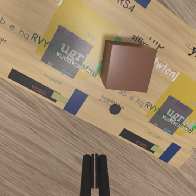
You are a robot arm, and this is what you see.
Next, the distance between the cube seen at (127, 66) and the coin seen at (114, 109). Report lengths in mm.
107 mm.

Is the coin seen at (114, 109) more distant from the camera than 500 mm? Yes or no?
No.

How far back from the lens is the cube seen at (127, 66)? Report lengths in mm.
260 mm.

Quick one: depth of the surface at (50, 96)? Report lengths in mm.
325 mm.

Depth ordering question: the surface at (158, 172) in front of the surface at (25, 100) relative to the camera? Yes or no?
No.

is the surface at (132, 85) more distant from the lens than the surface at (84, 151)
Yes or no?
No.

